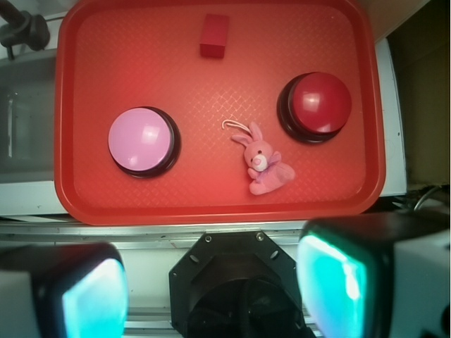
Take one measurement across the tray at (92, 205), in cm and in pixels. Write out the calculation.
Actual size ≈ 42.1 cm
Opposite edges: (55, 112), (380, 112)
Apparent size = 380 - 55 = 325 px
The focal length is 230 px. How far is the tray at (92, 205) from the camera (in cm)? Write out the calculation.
Depth = focal length · actual size / apparent size = 230 · 42.1 / 325 = 29.8 cm
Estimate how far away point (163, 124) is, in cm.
26.4
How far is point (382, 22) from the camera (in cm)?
27.6
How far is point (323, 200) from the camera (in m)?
0.298
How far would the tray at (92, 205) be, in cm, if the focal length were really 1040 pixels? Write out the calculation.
Depth = focal length · actual size / apparent size = 1040 · 42.1 / 325 = 134.7 cm
